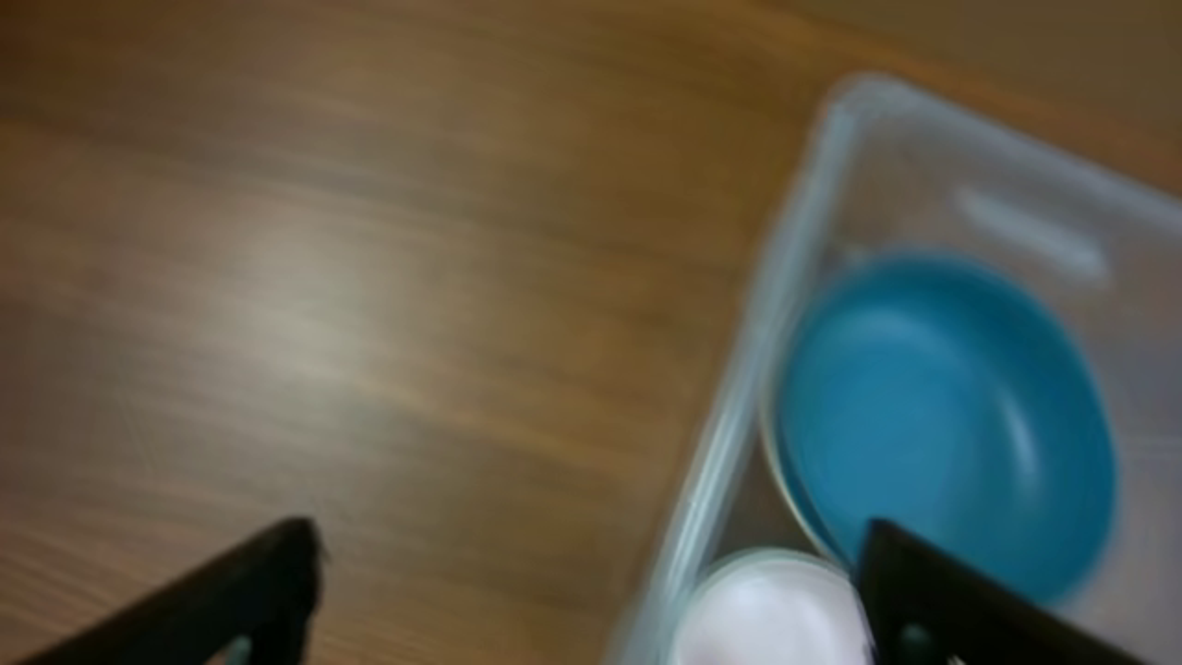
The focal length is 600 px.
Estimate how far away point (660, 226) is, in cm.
42.0
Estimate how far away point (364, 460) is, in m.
0.36
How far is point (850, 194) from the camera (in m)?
0.44
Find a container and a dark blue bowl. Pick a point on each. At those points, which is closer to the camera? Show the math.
Container: pixel (920, 178), depth ≈ 44.8 cm
Dark blue bowl: pixel (937, 433), depth ≈ 37.5 cm
Compare the depths: 37.5 < 44.8
Closer to the camera: dark blue bowl
